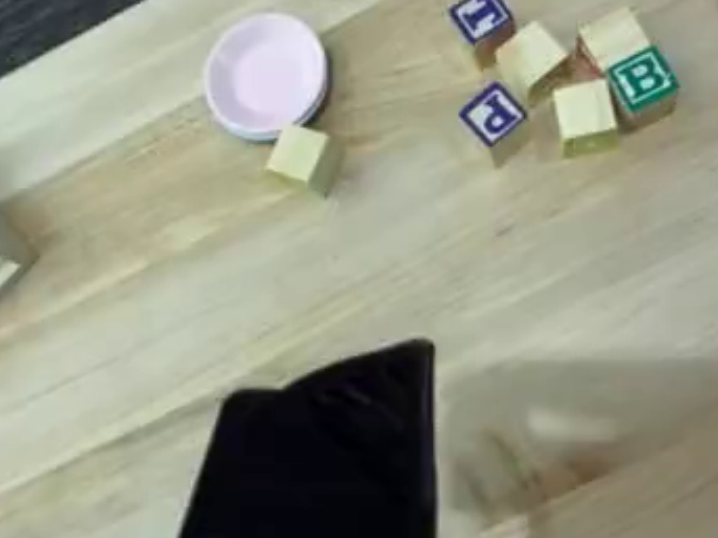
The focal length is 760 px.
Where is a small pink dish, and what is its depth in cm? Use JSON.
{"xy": [266, 68], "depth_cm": 48.6}
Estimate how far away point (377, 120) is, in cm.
47.4
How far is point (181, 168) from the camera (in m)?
0.493
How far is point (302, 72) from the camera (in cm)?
47.8
